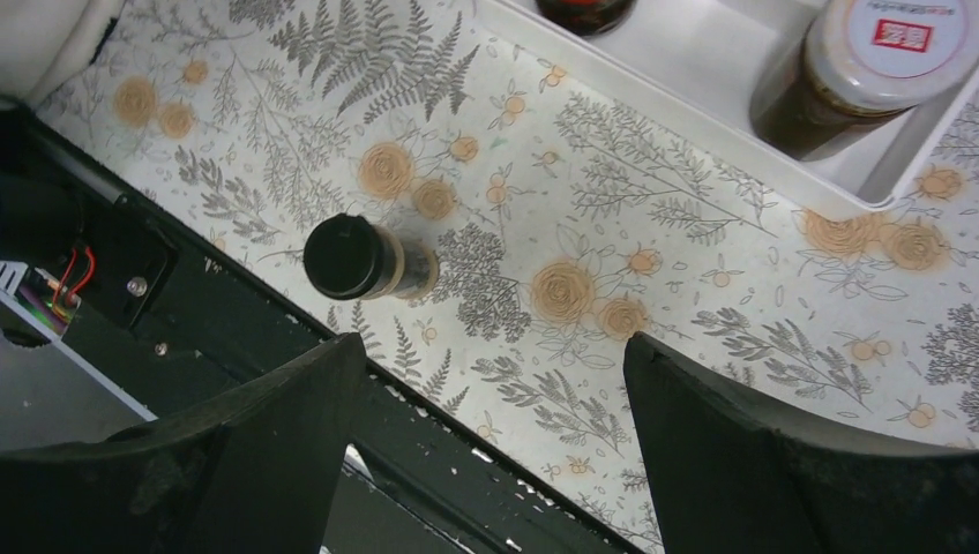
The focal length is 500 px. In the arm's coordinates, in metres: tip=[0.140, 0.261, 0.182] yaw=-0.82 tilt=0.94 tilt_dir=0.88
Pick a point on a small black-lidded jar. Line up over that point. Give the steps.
Small black-lidded jar: pixel (365, 264)
Spot straight below the gripper: (543, 326)
Offset right in the image ≈ -0.073 m
Offset up in the image ≈ 0.031 m
Image right, in the arm's axes = (cos(yaw), sin(yaw)) = (cos(-0.82), sin(-0.82)) = (0.682, -0.731)
Image up, in the arm's axes = (-sin(yaw), cos(yaw)) = (0.731, 0.682)
Move = offset right · image right + offset up · image up = -0.073 · (0.682, -0.731) + 0.031 · (0.731, 0.682) = (-0.027, 0.075) m
New position = tip + move = (0.140, 0.261) + (-0.027, 0.075) = (0.113, 0.336) m
Distance to move = √((-0.027)² + 0.075²) = 0.080 m
Already lined up (within 0.02 m)? 0.080 ≥ 0.02, so no
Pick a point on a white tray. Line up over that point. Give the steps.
White tray: pixel (678, 64)
Spot straight below the gripper: (543, 326)
Offset right in the image ≈ 0.086 m
Offset up in the image ≈ 0.164 m
Image right, in the arm's axes = (cos(yaw), sin(yaw)) = (cos(-0.82), sin(-0.82)) = (0.682, -0.731)
Image up, in the arm's axes = (-sin(yaw), cos(yaw)) = (0.731, 0.682)
Move = offset right · image right + offset up · image up = 0.086 · (0.682, -0.731) + 0.164 · (0.731, 0.682) = (0.179, 0.049) m
New position = tip + move = (0.140, 0.261) + (0.179, 0.049) = (0.319, 0.310) m
Distance to move = √(0.179² + 0.049²) = 0.186 m
Already lined up (within 0.02 m)? 0.186 ≥ 0.02, so no
